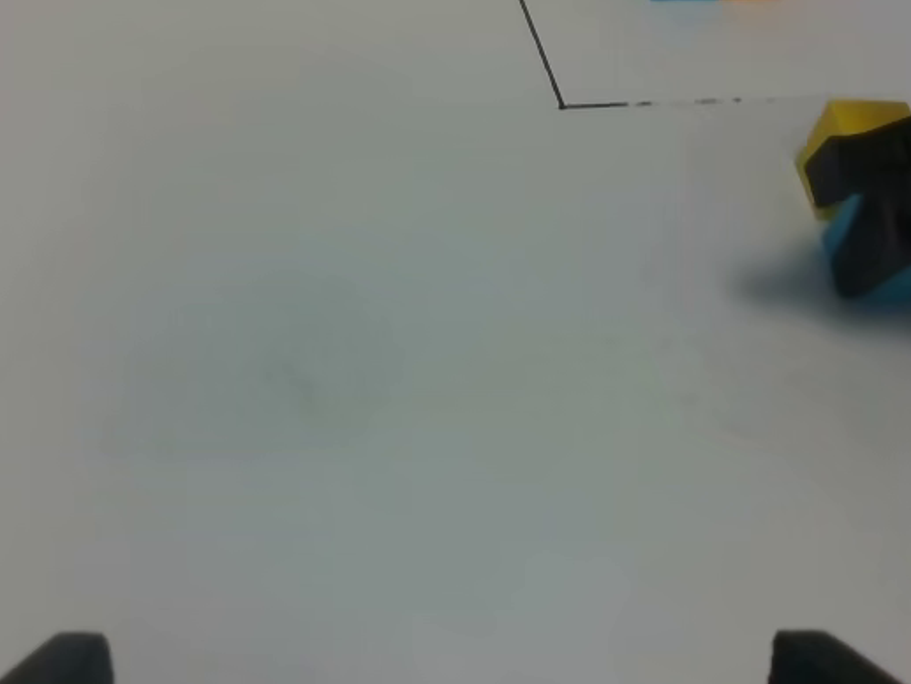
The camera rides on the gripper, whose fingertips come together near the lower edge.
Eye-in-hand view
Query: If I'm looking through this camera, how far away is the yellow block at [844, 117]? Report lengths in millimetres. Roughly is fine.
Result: 491 mm
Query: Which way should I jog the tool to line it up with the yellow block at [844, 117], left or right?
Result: right
